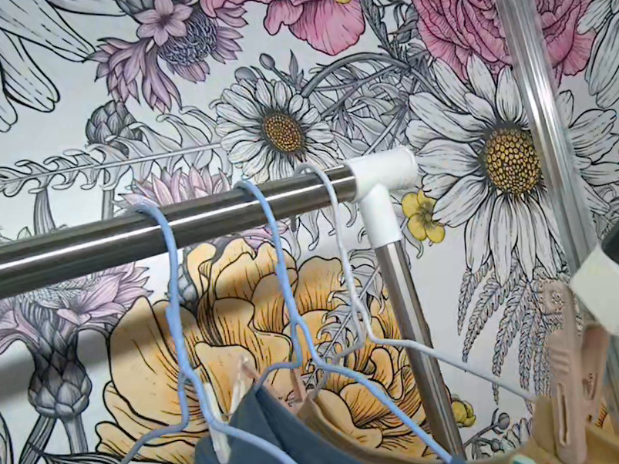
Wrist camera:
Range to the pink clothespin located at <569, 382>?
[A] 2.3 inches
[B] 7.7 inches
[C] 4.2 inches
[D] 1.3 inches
[B] 7.7 inches
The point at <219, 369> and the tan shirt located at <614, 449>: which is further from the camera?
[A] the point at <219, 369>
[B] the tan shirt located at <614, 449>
[A] the point at <219, 369>
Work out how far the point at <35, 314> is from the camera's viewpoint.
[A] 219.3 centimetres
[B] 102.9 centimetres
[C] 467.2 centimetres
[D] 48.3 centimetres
[D] 48.3 centimetres
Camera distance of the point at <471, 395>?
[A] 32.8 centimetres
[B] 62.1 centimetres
[B] 62.1 centimetres
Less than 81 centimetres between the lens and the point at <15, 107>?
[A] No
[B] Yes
[B] Yes
